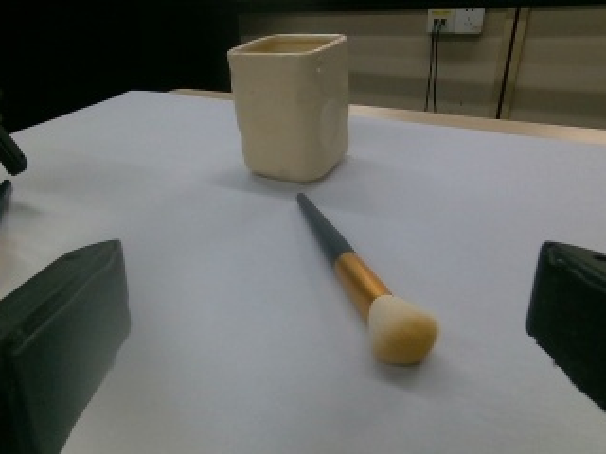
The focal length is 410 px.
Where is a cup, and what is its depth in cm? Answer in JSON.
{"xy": [288, 69], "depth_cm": 30.0}
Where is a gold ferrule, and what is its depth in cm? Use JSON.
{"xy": [364, 286], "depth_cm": 22.0}
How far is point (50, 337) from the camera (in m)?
0.063
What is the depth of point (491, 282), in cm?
23.7
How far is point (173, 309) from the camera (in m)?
0.242
